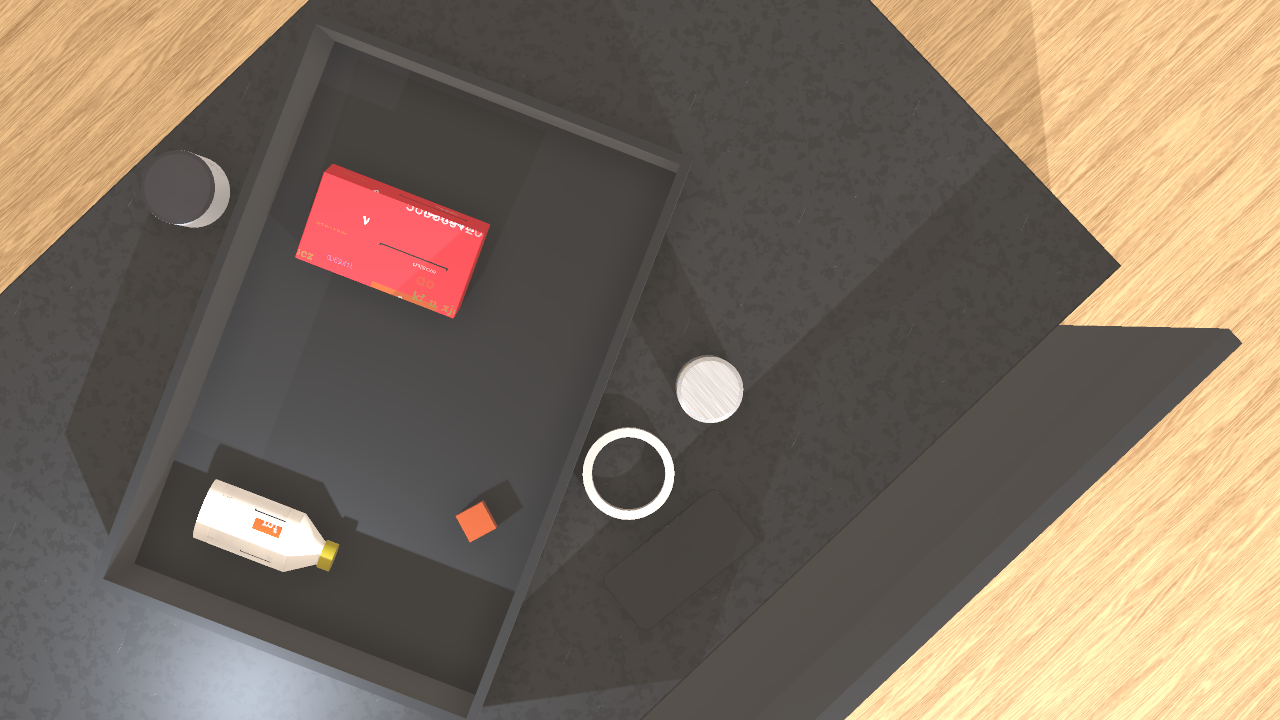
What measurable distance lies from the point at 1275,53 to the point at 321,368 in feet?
5.221

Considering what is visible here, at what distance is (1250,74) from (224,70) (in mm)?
1414

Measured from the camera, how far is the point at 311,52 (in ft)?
8.978

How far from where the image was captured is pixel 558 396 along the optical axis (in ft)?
9.408

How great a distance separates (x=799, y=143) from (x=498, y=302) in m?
0.353

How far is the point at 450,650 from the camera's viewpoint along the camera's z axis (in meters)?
2.872

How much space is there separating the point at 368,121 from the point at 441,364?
26.2 centimetres

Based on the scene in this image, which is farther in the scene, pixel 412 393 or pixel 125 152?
pixel 125 152

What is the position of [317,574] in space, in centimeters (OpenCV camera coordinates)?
(-33.5, 22.3, 287.0)

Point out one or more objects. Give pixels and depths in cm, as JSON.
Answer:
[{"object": "bottle", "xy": [261, 530], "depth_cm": 280.6}, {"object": "block", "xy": [476, 521], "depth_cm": 283.9}]

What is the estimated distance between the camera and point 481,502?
2838 mm

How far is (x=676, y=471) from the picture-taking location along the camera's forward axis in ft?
9.421

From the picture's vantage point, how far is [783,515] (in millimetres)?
2872

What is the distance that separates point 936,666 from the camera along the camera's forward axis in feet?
12.551

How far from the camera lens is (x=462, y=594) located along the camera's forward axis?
2.871 m

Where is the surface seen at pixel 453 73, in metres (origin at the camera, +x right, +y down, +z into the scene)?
(-0.182, -0.279, 2.695)

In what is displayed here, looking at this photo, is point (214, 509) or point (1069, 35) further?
point (1069, 35)
